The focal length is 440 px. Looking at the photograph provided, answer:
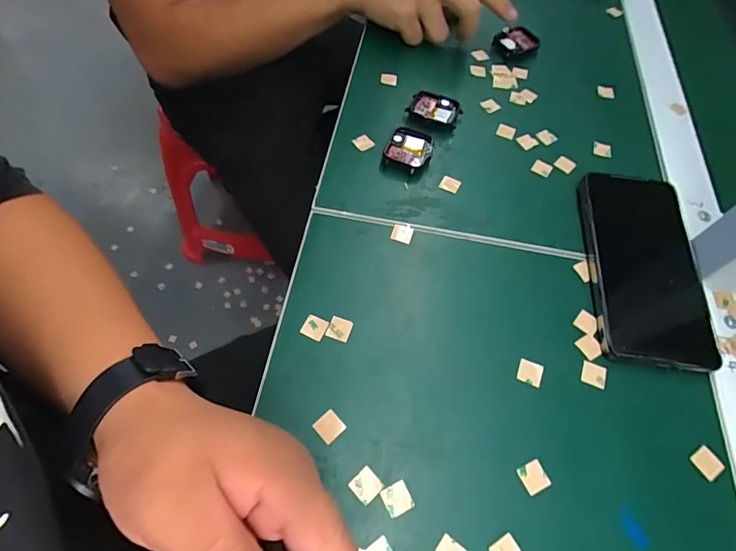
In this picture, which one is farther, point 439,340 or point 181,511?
point 439,340

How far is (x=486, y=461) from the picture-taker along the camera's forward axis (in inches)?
10.43

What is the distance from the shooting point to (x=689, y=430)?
28.0cm

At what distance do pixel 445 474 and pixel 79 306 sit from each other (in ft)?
0.786

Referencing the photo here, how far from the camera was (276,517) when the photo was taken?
0.179m

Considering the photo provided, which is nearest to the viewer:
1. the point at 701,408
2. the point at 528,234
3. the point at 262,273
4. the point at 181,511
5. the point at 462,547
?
the point at 181,511

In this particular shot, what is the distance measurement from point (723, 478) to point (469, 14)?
1.544 ft

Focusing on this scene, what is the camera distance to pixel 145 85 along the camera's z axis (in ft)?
6.241

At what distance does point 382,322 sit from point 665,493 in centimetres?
20.1

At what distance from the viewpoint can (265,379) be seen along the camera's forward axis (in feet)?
0.914

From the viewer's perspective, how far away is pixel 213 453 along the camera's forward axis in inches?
7.06

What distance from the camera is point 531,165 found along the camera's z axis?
1.287ft

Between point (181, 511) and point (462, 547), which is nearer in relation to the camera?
point (181, 511)

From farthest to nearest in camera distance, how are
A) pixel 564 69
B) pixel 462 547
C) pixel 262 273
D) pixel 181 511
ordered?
pixel 262 273 → pixel 564 69 → pixel 462 547 → pixel 181 511

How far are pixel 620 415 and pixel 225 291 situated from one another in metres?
0.964

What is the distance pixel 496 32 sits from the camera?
1.567ft

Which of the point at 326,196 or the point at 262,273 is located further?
the point at 262,273

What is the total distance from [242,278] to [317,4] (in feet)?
2.509

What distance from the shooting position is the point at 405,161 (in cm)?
37.5

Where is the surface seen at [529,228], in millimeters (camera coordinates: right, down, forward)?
(130, -38, 352)

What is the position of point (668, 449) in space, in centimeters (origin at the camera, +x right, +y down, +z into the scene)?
(18.9, 11.0, 27.5)

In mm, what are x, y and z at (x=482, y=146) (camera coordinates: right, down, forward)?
(108, -122, 413)

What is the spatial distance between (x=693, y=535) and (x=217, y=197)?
45.39 inches
